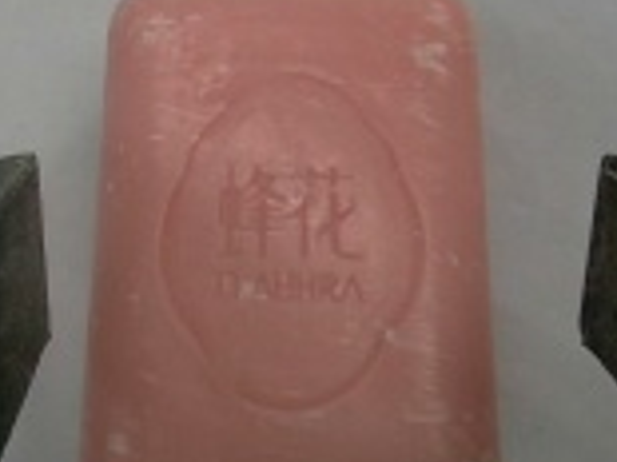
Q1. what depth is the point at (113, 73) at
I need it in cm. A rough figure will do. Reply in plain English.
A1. I'd estimate 11 cm.

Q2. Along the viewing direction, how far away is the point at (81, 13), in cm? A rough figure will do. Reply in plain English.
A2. Somewhere near 14 cm.

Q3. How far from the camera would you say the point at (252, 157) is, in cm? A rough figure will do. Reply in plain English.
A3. It's 11 cm away.

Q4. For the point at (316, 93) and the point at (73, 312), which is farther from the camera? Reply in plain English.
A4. The point at (73, 312) is farther.

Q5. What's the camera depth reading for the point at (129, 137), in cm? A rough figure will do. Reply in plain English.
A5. About 11 cm from the camera.

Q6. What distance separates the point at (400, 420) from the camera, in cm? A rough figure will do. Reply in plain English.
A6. Close to 10 cm.

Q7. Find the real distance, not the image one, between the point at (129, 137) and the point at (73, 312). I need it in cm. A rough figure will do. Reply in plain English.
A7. Just about 4 cm.

